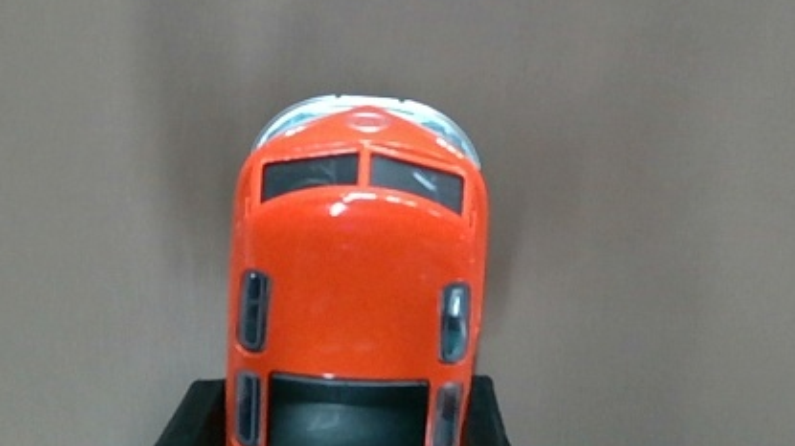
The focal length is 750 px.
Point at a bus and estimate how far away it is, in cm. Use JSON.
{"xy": [359, 196], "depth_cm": 12.0}
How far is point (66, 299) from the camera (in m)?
0.17
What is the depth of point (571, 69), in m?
0.17
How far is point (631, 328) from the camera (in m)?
0.17
